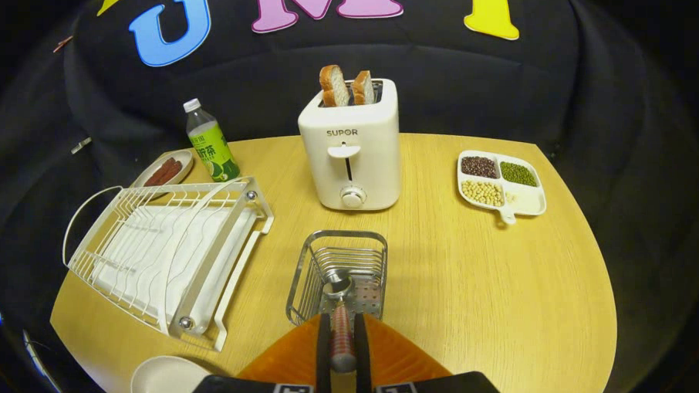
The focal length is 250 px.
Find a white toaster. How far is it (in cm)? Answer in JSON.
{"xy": [350, 134], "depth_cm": 26.4}
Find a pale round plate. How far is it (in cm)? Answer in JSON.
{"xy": [169, 376], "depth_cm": 18.8}
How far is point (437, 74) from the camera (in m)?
0.474
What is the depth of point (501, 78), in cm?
44.7
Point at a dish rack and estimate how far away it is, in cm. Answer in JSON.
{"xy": [340, 273], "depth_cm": 27.4}
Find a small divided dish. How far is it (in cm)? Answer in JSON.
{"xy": [525, 202], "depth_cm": 31.4}
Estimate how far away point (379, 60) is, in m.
0.463
